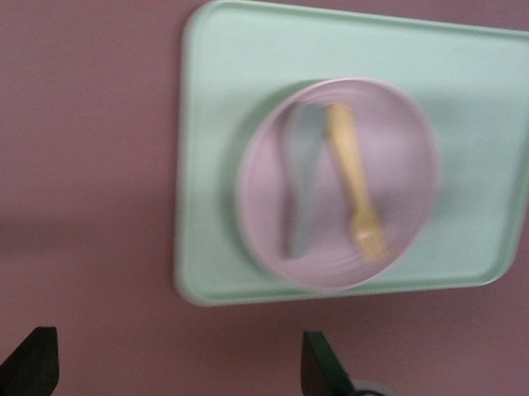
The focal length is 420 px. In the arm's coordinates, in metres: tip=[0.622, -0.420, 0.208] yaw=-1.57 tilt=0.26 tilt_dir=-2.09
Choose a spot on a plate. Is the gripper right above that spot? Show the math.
Plate: pixel (399, 151)
Where the gripper would land: (141, 220)
Gap right in the image ≈ 0.243 m
Gap up in the image ≈ 0.052 m
Image right, in the arm's axes = (cos(yaw), sin(yaw)) = (cos(-1.57), sin(-1.57)) = (0.001, -1.000)
Image up, in the arm's axes = (-sin(yaw), cos(yaw)) = (1.000, 0.001)
Move = gap right * image right + gap up * image up = 0.243 * (0.001, -1.000) + 0.052 * (1.000, 0.001) = (0.052, -0.243) m
New position = tip + move = (0.622, -0.420) + (0.052, -0.243) = (0.674, -0.663) m
Length of the move = sqrt(0.052^2 + (-0.243)^2) = 0.249 m
Lined up (within 0.02 m)? 0.249 >= 0.02, so no
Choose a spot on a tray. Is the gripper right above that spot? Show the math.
Tray: pixel (251, 51)
Where the gripper would land: (141, 220)
Gap right in the image ≈ 0.098 m
Gap up in the image ≈ 0.141 m
Image right, in the arm's axes = (cos(yaw), sin(yaw)) = (cos(-1.57), sin(-1.57)) = (0.001, -1.000)
Image up, in the arm's axes = (-sin(yaw), cos(yaw)) = (1.000, 0.001)
Move = gap right * image right + gap up * image up = 0.098 * (0.001, -1.000) + 0.141 * (1.000, 0.001) = (0.141, -0.098) m
New position = tip + move = (0.622, -0.420) + (0.141, -0.098) = (0.763, -0.518) m
Length of the move = sqrt(0.141^2 + (-0.098)^2) = 0.172 m
Lined up (within 0.02 m)? 0.172 >= 0.02, so no
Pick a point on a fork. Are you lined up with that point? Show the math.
Fork: pixel (368, 236)
Where the gripper would land: (141, 220)
Gap right in the image ≈ 0.210 m
Gap up in the image ≈ -0.027 m
Image right, in the arm's axes = (cos(yaw), sin(yaw)) = (cos(-1.57), sin(-1.57)) = (0.001, -1.000)
Image up, in the arm's axes = (-sin(yaw), cos(yaw)) = (1.000, 0.001)
Move = gap right * image right + gap up * image up = 0.210 * (0.001, -1.000) + (-0.027) * (1.000, 0.001) = (-0.027, -0.210) m
New position = tip + move = (0.622, -0.420) + (-0.027, -0.210) = (0.595, -0.630) m
Length of the move = sqrt((-0.027)^2 + (-0.210)^2) = 0.212 m
Lined up (within 0.02 m)? 0.212 >= 0.02, so no
